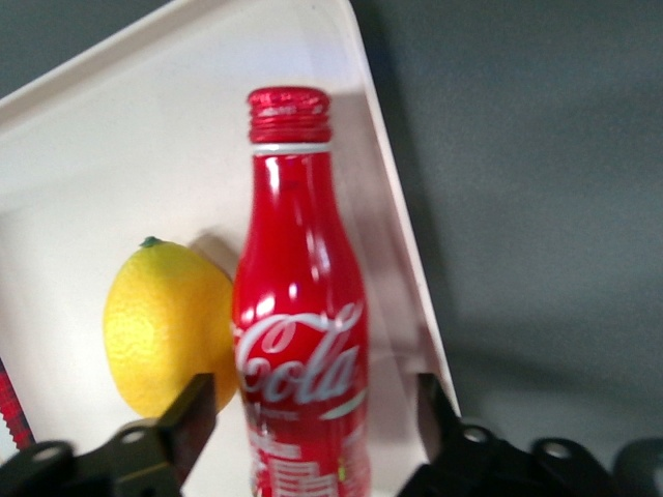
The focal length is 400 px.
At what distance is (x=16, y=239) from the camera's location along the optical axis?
234 millimetres

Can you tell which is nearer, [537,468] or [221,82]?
[537,468]

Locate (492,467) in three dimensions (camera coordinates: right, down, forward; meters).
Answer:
(0.035, 0.049, 0.088)

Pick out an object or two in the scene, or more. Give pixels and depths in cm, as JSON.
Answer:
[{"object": "glossy red coke bottle", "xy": [298, 342], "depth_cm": 12.7}]

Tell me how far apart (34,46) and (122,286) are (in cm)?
14.4

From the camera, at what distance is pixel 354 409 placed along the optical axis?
14.2 centimetres

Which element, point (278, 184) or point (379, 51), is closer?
point (278, 184)

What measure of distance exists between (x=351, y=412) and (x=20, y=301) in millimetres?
228

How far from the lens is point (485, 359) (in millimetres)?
168

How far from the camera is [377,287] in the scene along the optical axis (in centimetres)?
17.4

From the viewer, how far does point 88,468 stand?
96 mm

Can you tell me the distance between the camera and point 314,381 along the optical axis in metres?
0.131

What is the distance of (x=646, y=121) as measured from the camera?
0.133m

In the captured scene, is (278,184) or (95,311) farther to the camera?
(95,311)

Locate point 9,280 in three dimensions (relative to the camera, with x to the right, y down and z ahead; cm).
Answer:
(-20.0, 1.9, 24.3)

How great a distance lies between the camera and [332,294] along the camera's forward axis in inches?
5.07

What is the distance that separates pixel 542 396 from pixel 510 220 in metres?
0.076

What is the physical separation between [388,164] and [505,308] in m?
0.075
